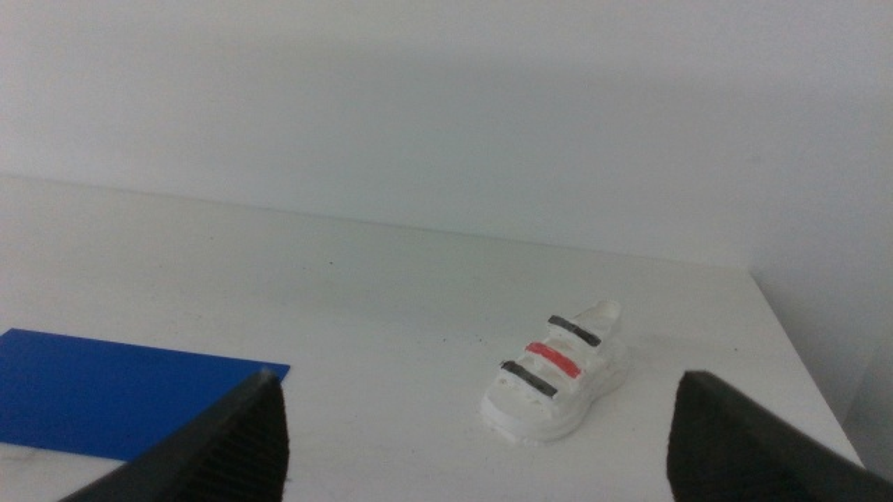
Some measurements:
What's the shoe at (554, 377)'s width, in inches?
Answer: 2.1 in.
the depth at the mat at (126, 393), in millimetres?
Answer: 392 mm.
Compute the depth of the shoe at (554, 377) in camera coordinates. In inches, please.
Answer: 14.7 in.
